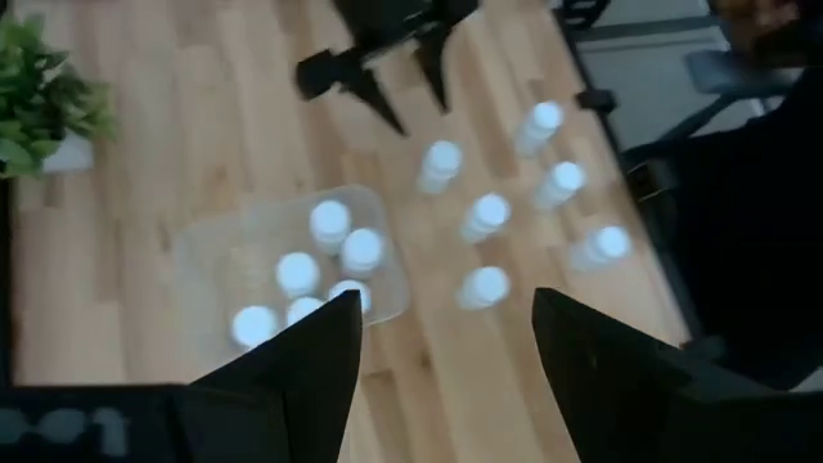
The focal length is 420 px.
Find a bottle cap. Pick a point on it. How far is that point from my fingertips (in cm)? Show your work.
Where the fingertips would meet: pixel (453, 308), depth ≈ 11.0 cm
Bottle cap: pixel (255, 322), depth ≈ 37.5 cm
Forward = object depth − fingertip depth = 37.5 − 11.0 = 26.5 cm
Right of the fingertips ≈ -15.4 cm
Down from the fingertips ≈ 5.9 cm
Distance = √(forward² + right² + down²) = √(26.5² + (-15.4)² + 5.9²) = 31.2 cm
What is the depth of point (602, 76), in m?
1.72
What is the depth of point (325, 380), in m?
0.08
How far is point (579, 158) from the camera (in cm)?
56.6
